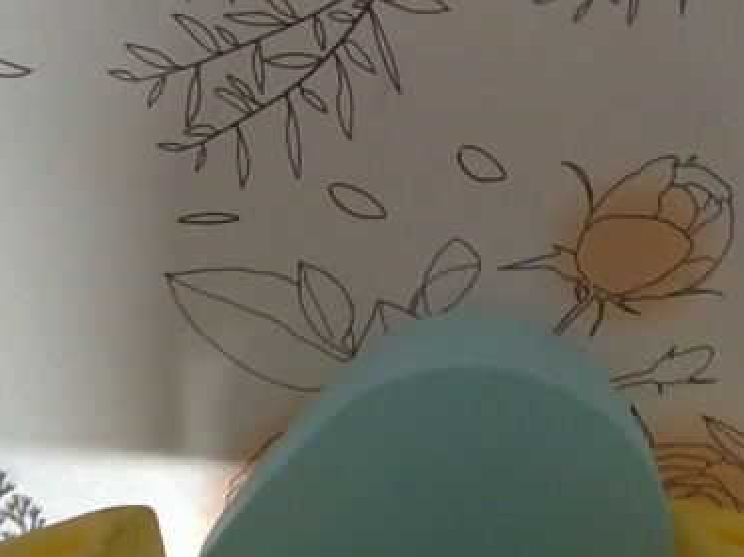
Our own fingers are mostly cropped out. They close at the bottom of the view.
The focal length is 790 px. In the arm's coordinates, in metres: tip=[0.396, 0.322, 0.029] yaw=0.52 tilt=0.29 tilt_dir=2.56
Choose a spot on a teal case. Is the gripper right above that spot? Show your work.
Teal case: pixel (435, 521)
Where the gripper would land: (399, 537)
Error right in the picture ≈ 0.006 m
Error up in the picture ≈ 0.012 m
Picture right, in the arm's axes = (cos(yaw), sin(yaw)) = (cos(0.52), sin(0.52)) = (0.868, 0.497)
Picture up, in the arm's axes = (-sin(yaw), cos(yaw)) = (-0.497, 0.868)
Move = error right × picture right + error up × picture up = 0.006 × (0.868, 0.497) + 0.012 × (-0.497, 0.868) = (-0.001, 0.013) m
New position = tip + move = (0.396, 0.322) + (-0.001, 0.013) = (0.395, 0.335) m
Distance to move = √((-0.001)² + 0.013²) = 0.013 m
Lined up (within 0.02 m)? 0.013 < 0.02, so yes
